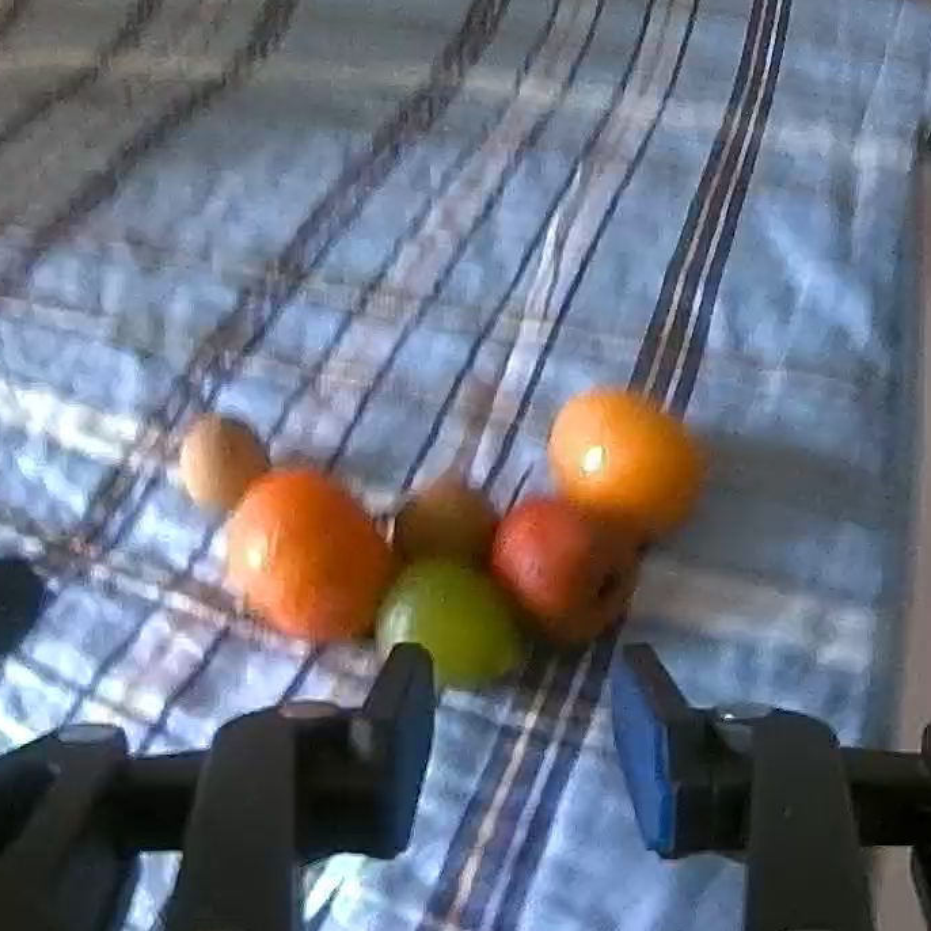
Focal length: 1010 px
Input: Held up as a printed transparency and seen from its reverse side, which side of the small brown fruit at column 220, row 453 would the green fruit at column 447, row 607 be on, right or left?
Output: left
Input: Cropping steadily from the left border, which object starts losing pixels first: the red fruit at column 567, row 563 or the small brown fruit at column 220, row 453?
Output: the small brown fruit
